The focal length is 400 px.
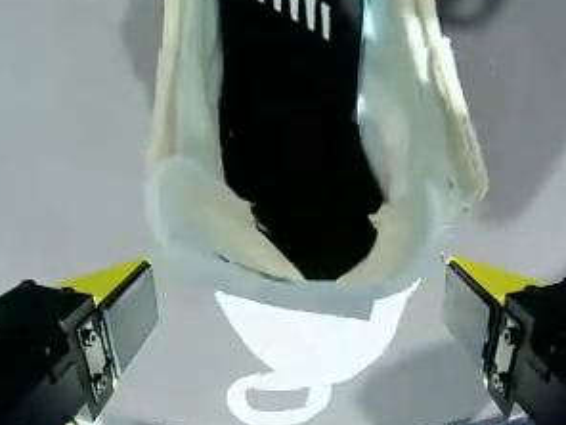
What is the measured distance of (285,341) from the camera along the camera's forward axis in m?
0.199

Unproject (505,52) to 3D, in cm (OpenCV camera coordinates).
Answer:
(12.2, -8.1, 18.4)

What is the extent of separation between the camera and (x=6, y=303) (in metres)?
0.075

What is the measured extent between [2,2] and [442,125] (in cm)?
23.9

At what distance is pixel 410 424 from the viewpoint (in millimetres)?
353

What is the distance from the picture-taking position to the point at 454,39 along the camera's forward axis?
182 mm

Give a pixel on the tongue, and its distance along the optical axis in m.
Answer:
(301, 341), 0.195 m

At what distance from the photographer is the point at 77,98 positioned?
0.659ft

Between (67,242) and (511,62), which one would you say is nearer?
(511,62)

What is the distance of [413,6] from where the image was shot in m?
0.098

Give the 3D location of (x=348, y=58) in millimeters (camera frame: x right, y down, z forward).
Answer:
(26, -61, 152)

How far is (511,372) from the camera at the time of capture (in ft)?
0.239

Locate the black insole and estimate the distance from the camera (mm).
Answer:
(295, 44), 151 mm

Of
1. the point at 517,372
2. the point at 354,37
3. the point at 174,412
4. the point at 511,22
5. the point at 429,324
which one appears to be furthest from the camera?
the point at 174,412

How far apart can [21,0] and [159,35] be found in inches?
3.61

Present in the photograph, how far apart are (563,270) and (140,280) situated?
0.985ft

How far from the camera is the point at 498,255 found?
9.87 inches

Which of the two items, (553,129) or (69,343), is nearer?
(69,343)

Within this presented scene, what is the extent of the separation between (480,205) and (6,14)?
30.9 cm
